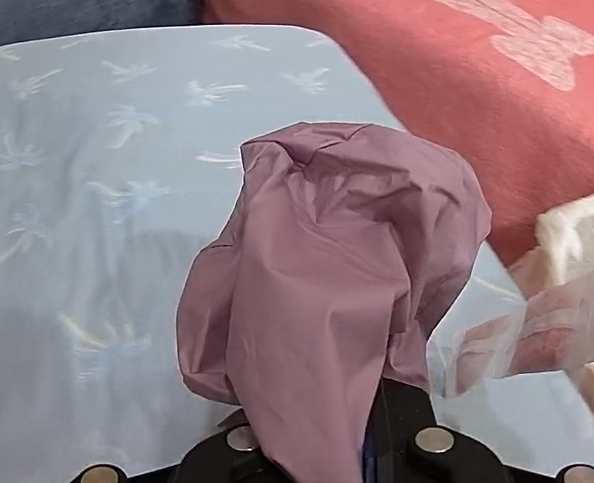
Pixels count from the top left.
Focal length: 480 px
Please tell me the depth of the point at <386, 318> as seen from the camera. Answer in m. 0.095 meters
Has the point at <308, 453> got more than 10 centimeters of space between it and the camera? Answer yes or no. No
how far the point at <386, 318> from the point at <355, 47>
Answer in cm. 48.6 centimeters
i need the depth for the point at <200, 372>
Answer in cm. 10.1 centimeters
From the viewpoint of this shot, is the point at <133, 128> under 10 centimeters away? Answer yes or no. No
